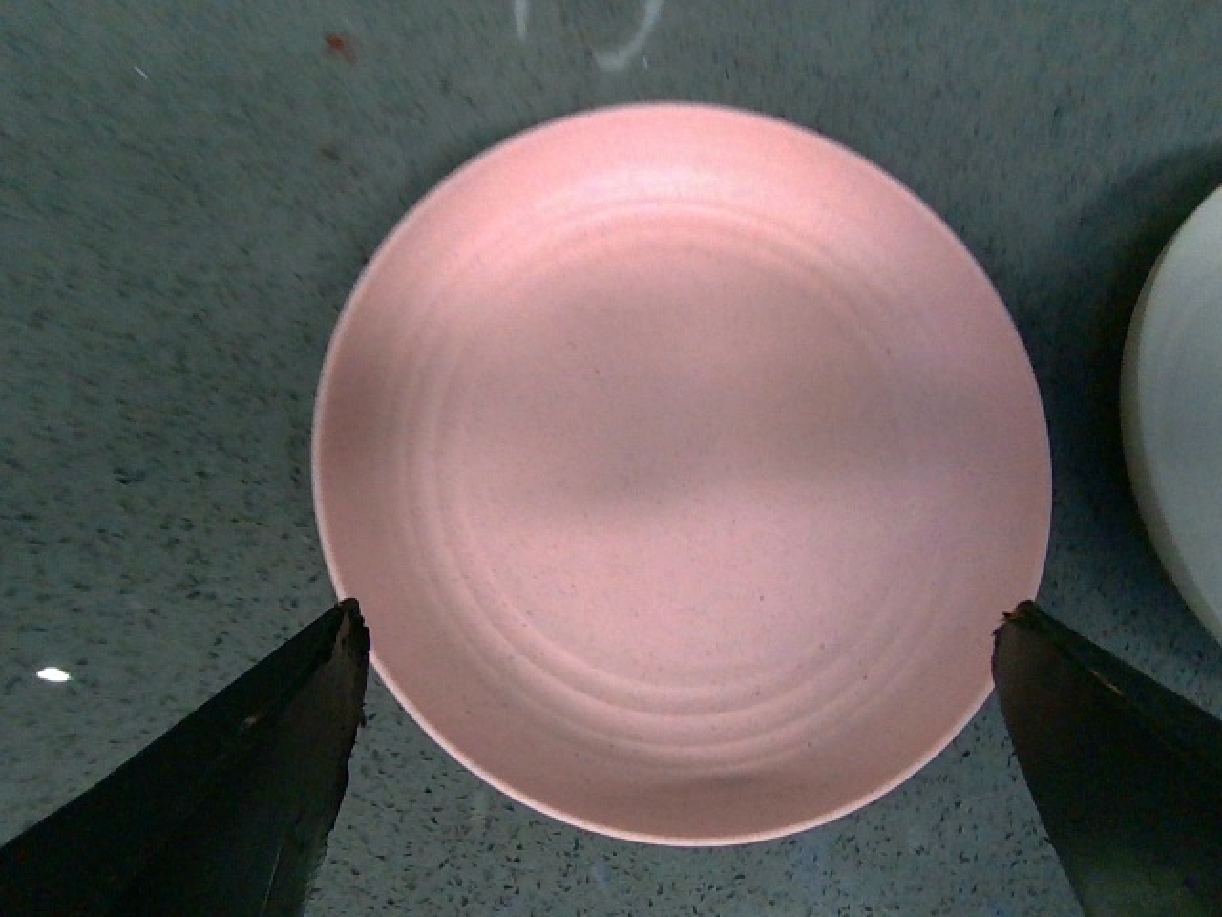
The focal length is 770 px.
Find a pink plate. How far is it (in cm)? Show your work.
Position in the image: (684, 491)
Endpoints: (681, 106), (681, 843)
Size in pixels = 843 - 106 = 737 px
Actual size ≈ 21.8 cm
Depth = focal length · actual size / size in pixels = 770 · 21.8 / 737 = 22.8 cm
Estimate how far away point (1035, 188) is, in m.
0.283
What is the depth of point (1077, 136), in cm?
29.1
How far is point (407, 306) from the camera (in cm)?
23.5
